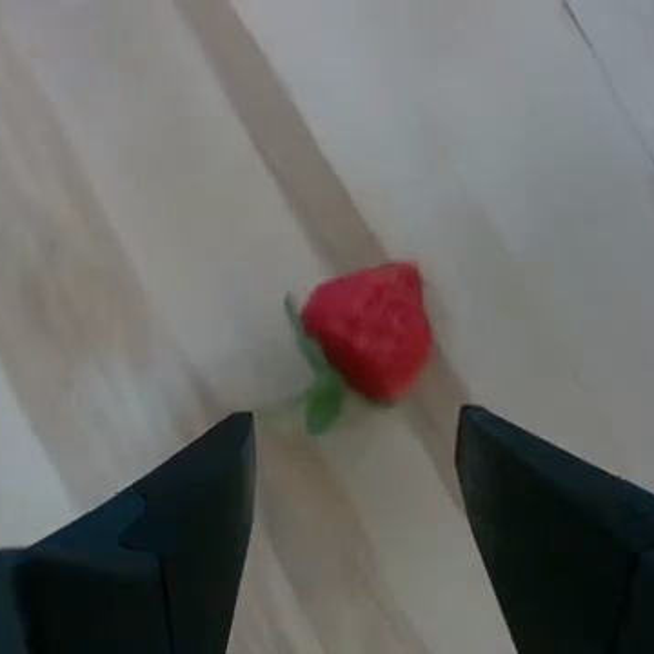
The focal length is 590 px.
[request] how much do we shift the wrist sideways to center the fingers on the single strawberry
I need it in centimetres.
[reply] 0.6 cm to the right
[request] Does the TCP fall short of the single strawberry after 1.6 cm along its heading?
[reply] Yes
